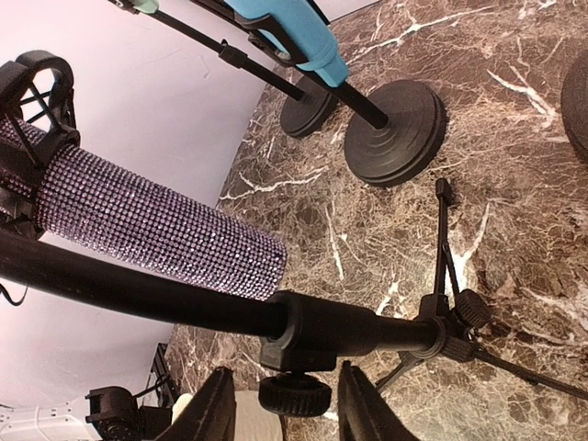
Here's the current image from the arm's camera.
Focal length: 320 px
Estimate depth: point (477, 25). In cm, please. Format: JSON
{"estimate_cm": 22.7}
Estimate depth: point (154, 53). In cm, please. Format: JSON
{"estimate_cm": 51.9}
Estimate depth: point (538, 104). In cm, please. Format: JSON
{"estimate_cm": 16.9}
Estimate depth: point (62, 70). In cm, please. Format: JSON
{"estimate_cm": 10.0}
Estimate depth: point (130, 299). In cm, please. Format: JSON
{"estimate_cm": 6.0}
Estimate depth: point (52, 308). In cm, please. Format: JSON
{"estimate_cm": 49.7}
